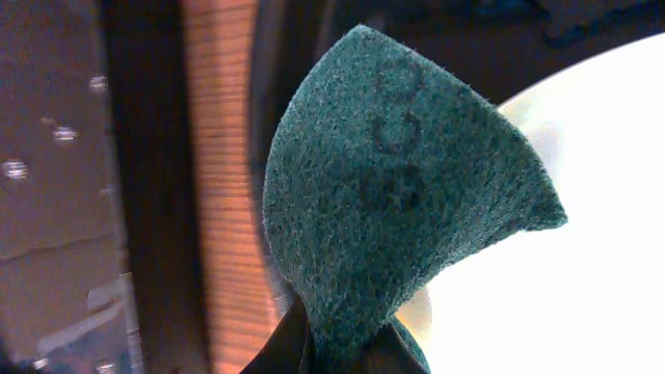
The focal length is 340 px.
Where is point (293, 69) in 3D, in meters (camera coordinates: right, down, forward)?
(-0.014, -0.040, 0.113)

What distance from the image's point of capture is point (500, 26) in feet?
0.305

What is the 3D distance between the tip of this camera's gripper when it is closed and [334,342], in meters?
0.030

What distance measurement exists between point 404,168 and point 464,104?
0.73 inches

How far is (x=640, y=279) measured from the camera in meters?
0.095

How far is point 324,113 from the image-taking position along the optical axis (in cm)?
6.9

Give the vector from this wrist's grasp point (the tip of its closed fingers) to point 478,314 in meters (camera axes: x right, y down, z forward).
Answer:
(0.047, 0.007, 0.014)

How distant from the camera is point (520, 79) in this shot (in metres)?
0.093

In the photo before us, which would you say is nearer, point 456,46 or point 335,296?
point 335,296

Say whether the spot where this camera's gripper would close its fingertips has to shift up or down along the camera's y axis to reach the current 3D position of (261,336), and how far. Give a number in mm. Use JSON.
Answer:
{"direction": "down", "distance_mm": 25}

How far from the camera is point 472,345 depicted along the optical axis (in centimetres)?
11.1

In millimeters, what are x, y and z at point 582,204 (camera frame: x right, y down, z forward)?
(71, 5, 96)

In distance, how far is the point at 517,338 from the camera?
0.350 feet

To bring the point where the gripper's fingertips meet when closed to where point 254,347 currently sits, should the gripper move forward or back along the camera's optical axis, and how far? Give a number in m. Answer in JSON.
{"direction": "forward", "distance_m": 0.038}

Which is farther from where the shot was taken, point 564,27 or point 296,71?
point 296,71

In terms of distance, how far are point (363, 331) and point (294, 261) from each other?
0.065 ft

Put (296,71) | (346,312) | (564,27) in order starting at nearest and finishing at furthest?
(346,312), (564,27), (296,71)

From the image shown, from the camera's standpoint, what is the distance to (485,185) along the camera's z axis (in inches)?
2.78

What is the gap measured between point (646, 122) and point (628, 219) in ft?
0.088

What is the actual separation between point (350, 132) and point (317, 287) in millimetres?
32

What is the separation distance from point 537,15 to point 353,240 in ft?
0.273

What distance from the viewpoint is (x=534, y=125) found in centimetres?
9.4

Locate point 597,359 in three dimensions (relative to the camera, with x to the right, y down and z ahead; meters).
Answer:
(0.079, 0.052, 0.101)

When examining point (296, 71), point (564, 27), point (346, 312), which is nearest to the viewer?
point (346, 312)

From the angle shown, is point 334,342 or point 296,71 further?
point 296,71

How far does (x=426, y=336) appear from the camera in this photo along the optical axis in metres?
0.114

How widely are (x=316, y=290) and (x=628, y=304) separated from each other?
0.094 meters
